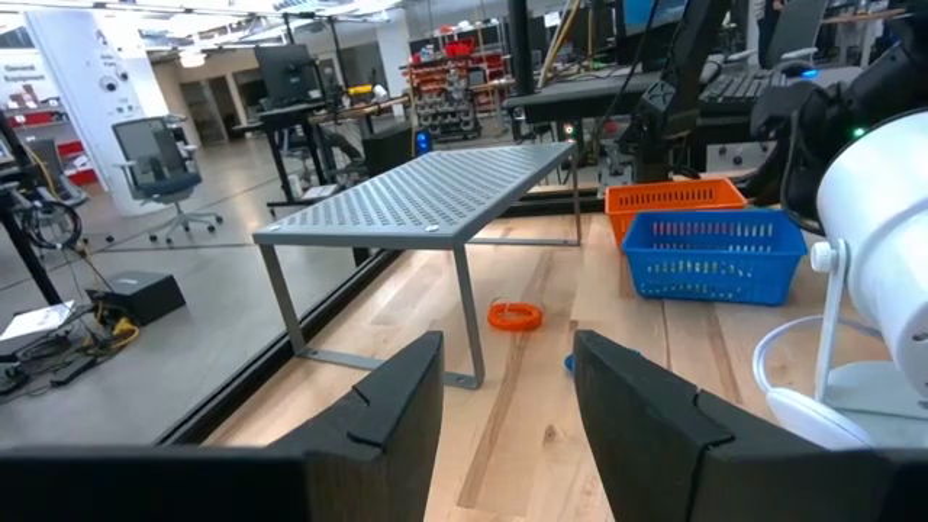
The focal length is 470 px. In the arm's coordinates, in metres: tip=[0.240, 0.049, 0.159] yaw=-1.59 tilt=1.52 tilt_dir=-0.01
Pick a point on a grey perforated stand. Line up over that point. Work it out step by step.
Grey perforated stand: pixel (421, 209)
Spot straight below the gripper: below the image
Error right in the image ≈ -0.061 m
Error up in the image ≈ 0.303 m
Image right, in the arm's axes = (cos(yaw), sin(yaw)) = (cos(-1.59), sin(-1.59)) = (-0.019, -1.000)
Image up, in the arm's axes = (-sin(yaw), cos(yaw)) = (1.000, -0.019)
Move = error right · image right + error up · image up = -0.061 · (-0.019, -1.000) + 0.303 · (1.000, -0.019) = (0.304, 0.055) m
Goal = tip + move = (0.240, 0.049) + (0.304, 0.055) = (0.544, 0.104) m
Distance to move = √(0.304² + 0.055²) = 0.309 m
Lined up before moving (within 0.02 m)? 0.309 ≥ 0.02, so no
